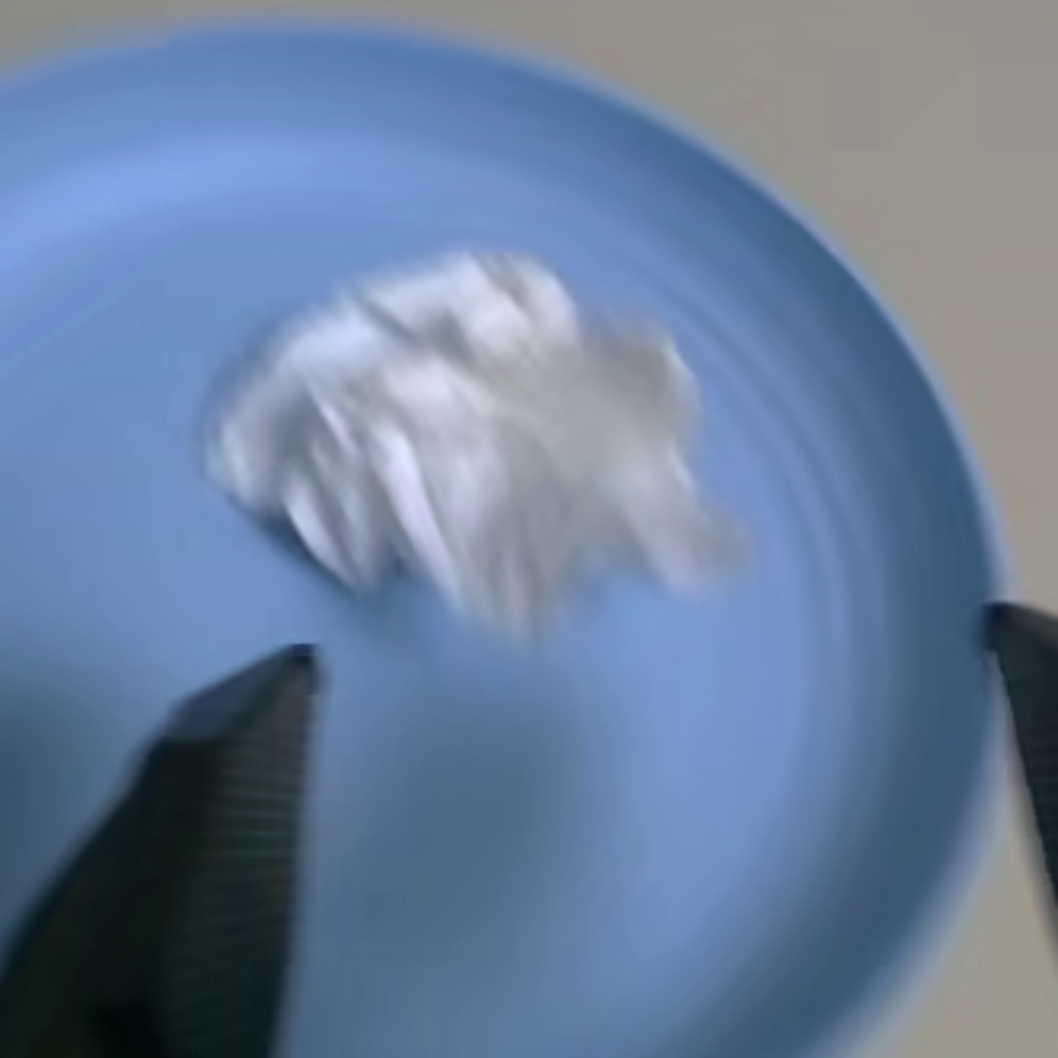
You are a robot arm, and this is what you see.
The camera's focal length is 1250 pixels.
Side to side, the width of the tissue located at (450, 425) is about 3.2 inches.
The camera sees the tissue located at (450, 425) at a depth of 8.2 inches.
